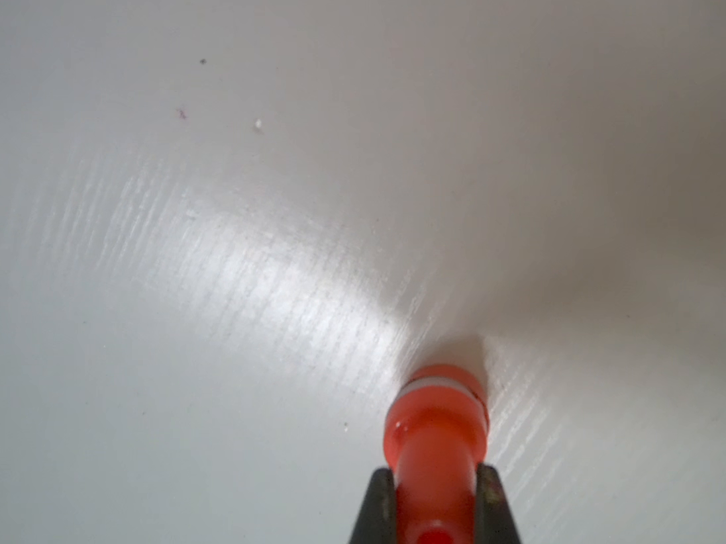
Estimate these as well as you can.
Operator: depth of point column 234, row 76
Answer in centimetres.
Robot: about 10.3 cm
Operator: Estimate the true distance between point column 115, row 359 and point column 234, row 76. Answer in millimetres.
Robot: about 79 mm
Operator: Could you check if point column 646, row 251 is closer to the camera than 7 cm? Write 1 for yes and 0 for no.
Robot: 0
